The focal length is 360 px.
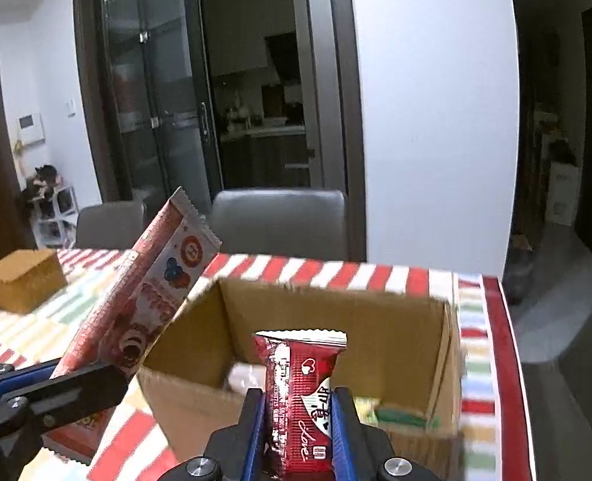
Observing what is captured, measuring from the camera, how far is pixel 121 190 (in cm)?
205.6

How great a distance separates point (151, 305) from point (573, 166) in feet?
11.770

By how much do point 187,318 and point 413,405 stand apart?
24.5 cm

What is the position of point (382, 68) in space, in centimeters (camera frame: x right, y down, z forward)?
(31.0, -64.7, 119.8)

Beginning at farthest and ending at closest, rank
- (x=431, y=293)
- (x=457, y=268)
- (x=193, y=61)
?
(x=193, y=61), (x=457, y=268), (x=431, y=293)

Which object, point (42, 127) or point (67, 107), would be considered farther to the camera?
point (42, 127)

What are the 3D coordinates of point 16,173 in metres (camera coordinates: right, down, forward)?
(-1.843, -0.541, 1.845)

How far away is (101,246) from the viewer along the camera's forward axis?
3.260 ft

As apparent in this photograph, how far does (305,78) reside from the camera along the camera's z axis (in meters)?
1.567

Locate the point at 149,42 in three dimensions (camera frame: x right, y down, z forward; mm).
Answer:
(-751, -1078, 1588)

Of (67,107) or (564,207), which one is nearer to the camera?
(67,107)

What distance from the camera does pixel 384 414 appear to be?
1.069 feet

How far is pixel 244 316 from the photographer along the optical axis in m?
0.366

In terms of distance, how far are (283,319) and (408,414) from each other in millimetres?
166

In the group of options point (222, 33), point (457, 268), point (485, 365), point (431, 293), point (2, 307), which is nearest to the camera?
point (485, 365)

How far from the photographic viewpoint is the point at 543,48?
9.031 feet

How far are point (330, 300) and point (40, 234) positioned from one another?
246.9cm

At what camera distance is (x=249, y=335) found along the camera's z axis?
0.373 m

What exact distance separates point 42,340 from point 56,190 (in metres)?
1.801

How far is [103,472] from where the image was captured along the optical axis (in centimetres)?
29.0

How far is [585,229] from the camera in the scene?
2469mm

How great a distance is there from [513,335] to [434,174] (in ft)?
3.110
